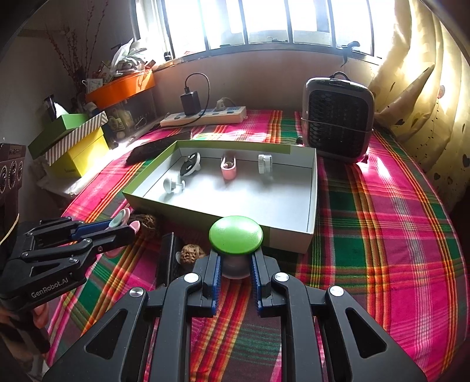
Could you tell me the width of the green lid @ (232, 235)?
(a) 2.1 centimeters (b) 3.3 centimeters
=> (b) 3.3 centimeters
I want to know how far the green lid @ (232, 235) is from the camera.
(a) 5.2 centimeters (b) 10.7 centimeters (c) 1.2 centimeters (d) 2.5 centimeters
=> (b) 10.7 centimeters
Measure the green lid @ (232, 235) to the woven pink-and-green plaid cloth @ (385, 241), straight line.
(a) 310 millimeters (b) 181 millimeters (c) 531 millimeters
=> (b) 181 millimeters
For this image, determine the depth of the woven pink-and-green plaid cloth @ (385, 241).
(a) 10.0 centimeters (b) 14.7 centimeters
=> (b) 14.7 centimeters
